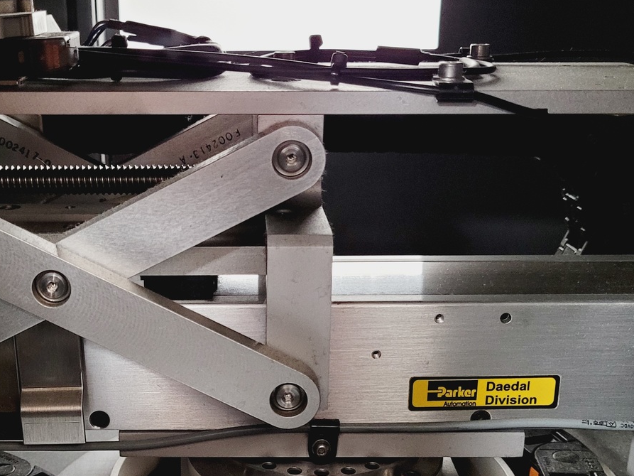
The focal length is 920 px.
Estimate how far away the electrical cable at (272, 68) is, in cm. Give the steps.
Opposite edges: (80, 68), (546, 109)
Physical size ≈ 19.4 cm
Size in pixels = sqrt((546 - 80)^2 + (109 - 68)^2) = 468 px
Depth = focal length * physical size / size in pixels = 920 * 19.4 / 468 = 38.1 cm
